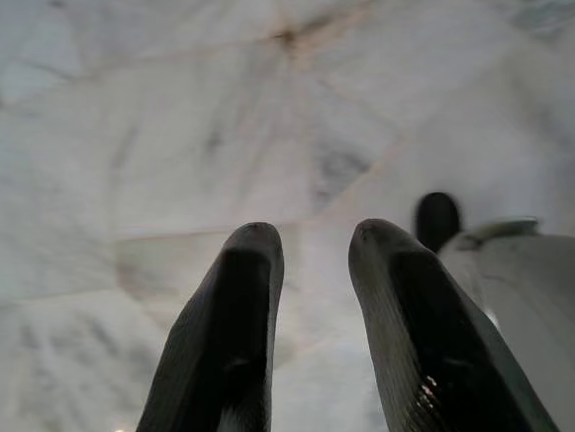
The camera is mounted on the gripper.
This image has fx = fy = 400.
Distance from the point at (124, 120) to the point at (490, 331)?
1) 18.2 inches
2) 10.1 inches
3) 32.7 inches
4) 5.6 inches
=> 3)
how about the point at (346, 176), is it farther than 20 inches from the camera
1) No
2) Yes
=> 2)
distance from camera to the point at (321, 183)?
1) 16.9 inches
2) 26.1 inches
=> 2)
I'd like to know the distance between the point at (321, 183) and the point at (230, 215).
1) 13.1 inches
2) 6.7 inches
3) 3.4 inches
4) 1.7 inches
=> 2)
